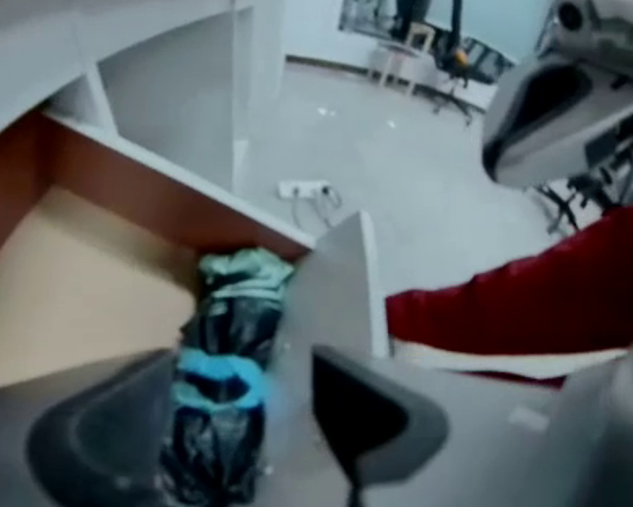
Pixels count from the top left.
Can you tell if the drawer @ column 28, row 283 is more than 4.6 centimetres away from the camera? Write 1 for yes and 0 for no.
1

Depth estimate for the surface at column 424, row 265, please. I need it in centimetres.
99 centimetres.

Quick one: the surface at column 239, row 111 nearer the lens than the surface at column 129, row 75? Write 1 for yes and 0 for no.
0

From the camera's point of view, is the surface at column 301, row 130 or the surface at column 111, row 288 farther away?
The surface at column 301, row 130.

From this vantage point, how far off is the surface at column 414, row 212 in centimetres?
116 centimetres.

